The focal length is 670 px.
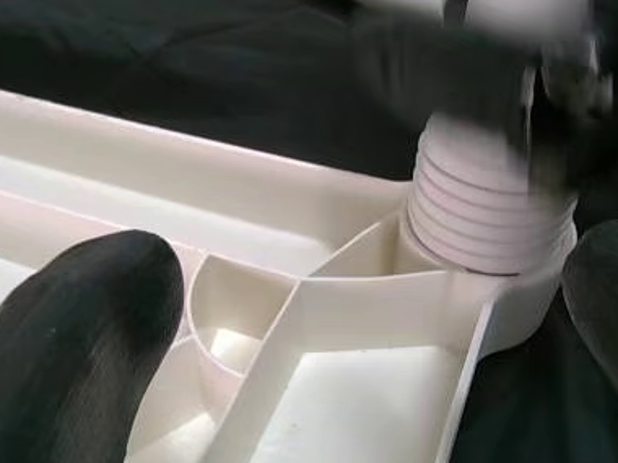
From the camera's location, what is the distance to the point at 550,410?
22.8cm

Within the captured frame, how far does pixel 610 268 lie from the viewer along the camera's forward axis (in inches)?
3.53

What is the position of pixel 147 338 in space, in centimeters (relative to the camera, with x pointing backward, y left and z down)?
(-8.8, 2.1, 1.4)

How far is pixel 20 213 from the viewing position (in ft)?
0.808

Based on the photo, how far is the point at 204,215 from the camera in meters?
0.273

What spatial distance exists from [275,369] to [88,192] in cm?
12.9

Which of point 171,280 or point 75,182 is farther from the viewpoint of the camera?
point 75,182

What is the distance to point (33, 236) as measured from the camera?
0.250 metres

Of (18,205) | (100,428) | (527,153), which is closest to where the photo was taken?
(100,428)

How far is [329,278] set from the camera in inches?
8.09

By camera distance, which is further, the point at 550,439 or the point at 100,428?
the point at 550,439

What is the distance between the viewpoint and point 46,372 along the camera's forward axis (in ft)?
0.211

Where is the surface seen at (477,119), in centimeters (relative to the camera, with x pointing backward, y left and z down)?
(-16.5, -4.2, -2.8)

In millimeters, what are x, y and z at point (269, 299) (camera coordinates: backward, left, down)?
(-214, 13, 22)

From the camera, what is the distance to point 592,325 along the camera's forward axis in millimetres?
97

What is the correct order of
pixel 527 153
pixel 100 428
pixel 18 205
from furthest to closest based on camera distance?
pixel 18 205, pixel 527 153, pixel 100 428

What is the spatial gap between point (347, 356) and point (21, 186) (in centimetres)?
16.3

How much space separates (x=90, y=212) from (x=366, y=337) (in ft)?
0.425

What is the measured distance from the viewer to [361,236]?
0.744 ft

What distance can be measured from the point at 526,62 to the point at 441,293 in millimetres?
85

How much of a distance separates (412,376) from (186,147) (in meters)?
0.122

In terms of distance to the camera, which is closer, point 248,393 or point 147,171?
point 248,393

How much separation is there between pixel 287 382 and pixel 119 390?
0.132 meters
